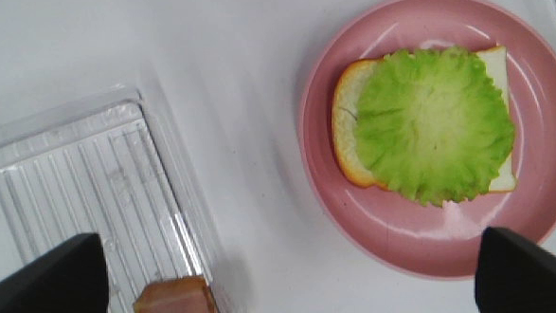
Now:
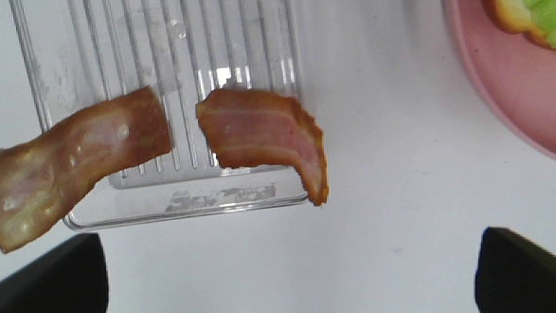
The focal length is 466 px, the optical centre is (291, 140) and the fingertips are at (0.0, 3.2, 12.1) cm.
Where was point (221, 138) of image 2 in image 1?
out of view
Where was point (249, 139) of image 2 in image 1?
out of view
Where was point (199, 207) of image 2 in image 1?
out of view
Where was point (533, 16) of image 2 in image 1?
[373, 174]
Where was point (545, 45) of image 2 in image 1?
[391, 191]
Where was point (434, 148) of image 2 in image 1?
[338, 287]
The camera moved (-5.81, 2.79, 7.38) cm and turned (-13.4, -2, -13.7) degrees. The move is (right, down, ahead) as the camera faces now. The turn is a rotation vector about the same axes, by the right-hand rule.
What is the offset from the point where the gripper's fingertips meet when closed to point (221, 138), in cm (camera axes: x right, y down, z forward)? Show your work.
Same point in image 1: out of view, so can't triangulate
Depth by eye ≈ 28.2 cm
Right of the camera = (x − centre x) × depth / focal length = (221 − 291) × 28.2 / 466 = -4.2 cm
Down from the camera = (y − centre y) × depth / focal length = (138 − 140) × 28.2 / 466 = -0.1 cm
From the fingertips = (right, down, depth) − fingertips = (-4.2, -0.1, 28.2) − (0.0, 3.2, 12.1) = (-4.2, -3.3, 16.1) cm
Would the fingertips close on that exact spot? no
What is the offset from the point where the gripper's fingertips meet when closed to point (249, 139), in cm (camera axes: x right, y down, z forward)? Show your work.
Same point in image 1: out of view, so can't triangulate
Depth by eye ≈ 28.2 cm
Right of the camera = (x − centre x) × depth / focal length = (249 − 291) × 28.2 / 466 = -2.5 cm
Down from the camera = (y − centre y) × depth / focal length = (139 − 140) × 28.2 / 466 = -0.1 cm
From the fingertips = (right, down, depth) − fingertips = (-2.5, -0.1, 28.2) − (0.0, 3.2, 12.1) = (-2.5, -3.3, 16.1) cm
Would the fingertips close on that exact spot? no
